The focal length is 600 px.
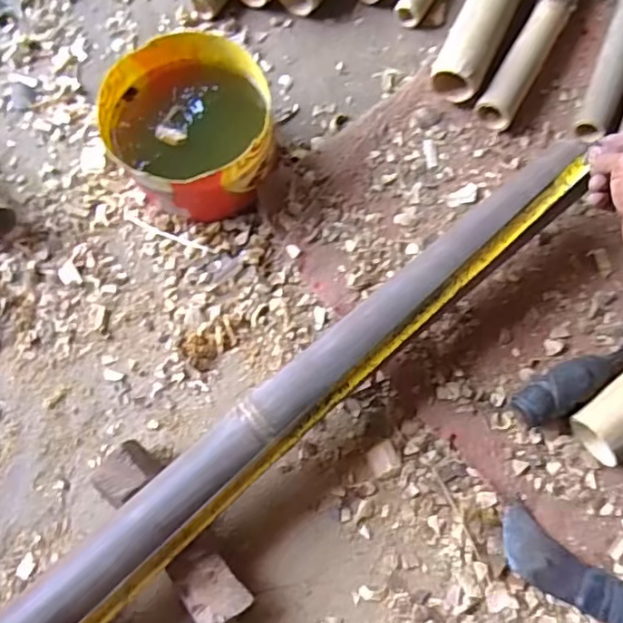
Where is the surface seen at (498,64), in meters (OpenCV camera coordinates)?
(0.187, -0.247, 0.591)

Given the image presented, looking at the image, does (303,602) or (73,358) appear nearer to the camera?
(303,602)

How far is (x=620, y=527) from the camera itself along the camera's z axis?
48.8 centimetres

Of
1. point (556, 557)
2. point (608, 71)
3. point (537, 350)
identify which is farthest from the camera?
point (608, 71)

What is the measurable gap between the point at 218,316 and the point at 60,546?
237 millimetres

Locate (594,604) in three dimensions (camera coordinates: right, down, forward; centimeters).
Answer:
(21.7, 22.5, 46.0)

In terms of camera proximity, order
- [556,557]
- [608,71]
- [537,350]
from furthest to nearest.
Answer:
[608,71] > [537,350] > [556,557]

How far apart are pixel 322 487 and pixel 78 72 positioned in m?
0.505

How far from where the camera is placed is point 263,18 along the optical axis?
0.659 metres

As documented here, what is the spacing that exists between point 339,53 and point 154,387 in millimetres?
406

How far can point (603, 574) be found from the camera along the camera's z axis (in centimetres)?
46.3

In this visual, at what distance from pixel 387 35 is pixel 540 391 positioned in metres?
0.417

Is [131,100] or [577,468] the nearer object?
[577,468]

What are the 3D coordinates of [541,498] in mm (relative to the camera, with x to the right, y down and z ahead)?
(191, 155, 497)

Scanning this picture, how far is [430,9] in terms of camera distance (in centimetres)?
64.3

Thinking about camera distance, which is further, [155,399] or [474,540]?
[155,399]

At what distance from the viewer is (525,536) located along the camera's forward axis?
487 millimetres

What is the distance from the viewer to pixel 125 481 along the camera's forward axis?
48.7 centimetres

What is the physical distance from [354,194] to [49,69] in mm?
364

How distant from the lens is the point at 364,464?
518 millimetres

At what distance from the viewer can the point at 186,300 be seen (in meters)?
0.570

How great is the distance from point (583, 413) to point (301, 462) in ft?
0.787

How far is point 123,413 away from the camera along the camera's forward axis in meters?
0.543
